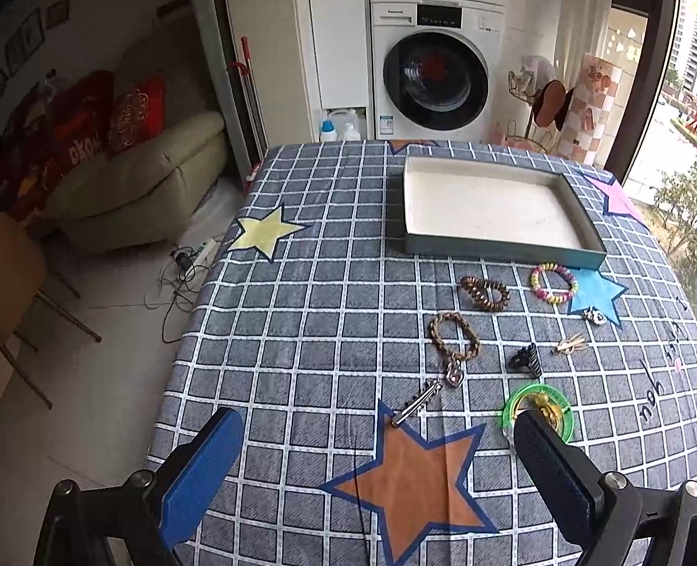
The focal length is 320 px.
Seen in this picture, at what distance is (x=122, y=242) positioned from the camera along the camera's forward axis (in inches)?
46.71

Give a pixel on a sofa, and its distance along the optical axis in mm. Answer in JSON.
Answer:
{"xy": [138, 169], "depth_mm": 943}

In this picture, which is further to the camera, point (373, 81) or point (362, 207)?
point (373, 81)

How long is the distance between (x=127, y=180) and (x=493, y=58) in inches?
62.75

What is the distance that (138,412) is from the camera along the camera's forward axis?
0.858m

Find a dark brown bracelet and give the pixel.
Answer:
(485, 292)

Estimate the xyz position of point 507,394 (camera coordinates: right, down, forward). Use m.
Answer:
(0.154, 0.107, 0.274)

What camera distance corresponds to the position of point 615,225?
0.418m

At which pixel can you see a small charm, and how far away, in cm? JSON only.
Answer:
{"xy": [595, 317], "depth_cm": 31.1}

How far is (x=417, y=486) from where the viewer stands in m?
0.231

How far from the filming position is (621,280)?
344 mm

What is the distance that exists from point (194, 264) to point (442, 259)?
1098mm

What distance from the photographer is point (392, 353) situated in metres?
0.315

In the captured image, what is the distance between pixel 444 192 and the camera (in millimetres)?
481

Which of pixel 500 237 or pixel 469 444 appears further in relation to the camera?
pixel 500 237

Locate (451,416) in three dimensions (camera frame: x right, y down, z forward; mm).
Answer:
(93, 122, 268)

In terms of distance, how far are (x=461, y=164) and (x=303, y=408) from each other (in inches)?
17.73

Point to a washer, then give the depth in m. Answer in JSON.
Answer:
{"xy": [436, 70], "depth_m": 1.149}

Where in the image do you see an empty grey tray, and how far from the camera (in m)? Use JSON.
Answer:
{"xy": [502, 249], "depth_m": 0.366}

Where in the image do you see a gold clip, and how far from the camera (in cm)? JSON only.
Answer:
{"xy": [570, 346], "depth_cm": 29.3}

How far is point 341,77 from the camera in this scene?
1.326 meters

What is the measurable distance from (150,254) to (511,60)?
1889mm

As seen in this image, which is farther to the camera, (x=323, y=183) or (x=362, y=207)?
(x=323, y=183)
